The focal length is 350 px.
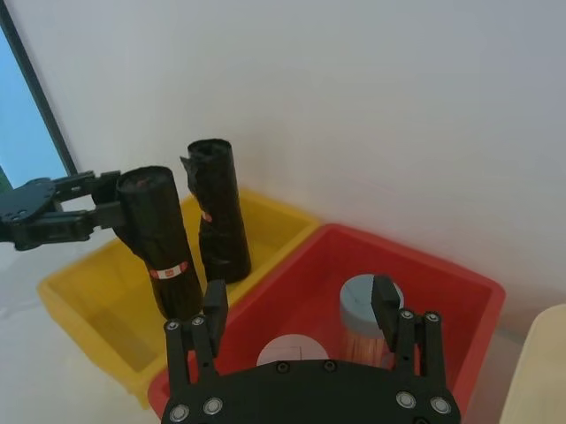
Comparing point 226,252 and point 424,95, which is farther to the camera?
point 226,252

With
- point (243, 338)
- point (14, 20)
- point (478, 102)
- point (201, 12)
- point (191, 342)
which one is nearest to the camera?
point (191, 342)

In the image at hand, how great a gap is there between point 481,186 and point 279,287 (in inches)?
7.53

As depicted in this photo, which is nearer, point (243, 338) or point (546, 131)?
point (546, 131)

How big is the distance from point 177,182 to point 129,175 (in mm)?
268

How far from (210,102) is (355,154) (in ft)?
0.629

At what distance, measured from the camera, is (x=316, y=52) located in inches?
11.96

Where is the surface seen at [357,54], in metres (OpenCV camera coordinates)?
(0.063, -0.129, 0.283)

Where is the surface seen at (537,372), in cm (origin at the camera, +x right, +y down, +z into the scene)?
(20.7, 13.0, 27.9)

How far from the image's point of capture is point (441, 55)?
0.249m

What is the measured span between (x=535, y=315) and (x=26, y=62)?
849 millimetres

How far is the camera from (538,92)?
22.9cm

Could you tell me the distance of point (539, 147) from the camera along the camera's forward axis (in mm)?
244

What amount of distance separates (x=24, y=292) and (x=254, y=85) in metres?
0.372

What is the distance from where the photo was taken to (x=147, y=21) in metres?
0.408

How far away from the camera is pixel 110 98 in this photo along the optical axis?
53.9cm

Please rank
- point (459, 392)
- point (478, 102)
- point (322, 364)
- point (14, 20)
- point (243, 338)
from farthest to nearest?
point (14, 20)
point (243, 338)
point (478, 102)
point (459, 392)
point (322, 364)

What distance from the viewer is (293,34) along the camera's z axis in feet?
1.010

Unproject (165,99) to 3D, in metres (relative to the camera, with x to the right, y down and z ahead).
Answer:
(-0.152, -0.150, 0.460)

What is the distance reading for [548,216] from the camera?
26.4 cm

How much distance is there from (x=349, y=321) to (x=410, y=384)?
0.533 ft

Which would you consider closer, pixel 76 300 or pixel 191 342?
pixel 191 342

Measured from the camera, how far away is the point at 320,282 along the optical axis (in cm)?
38.3
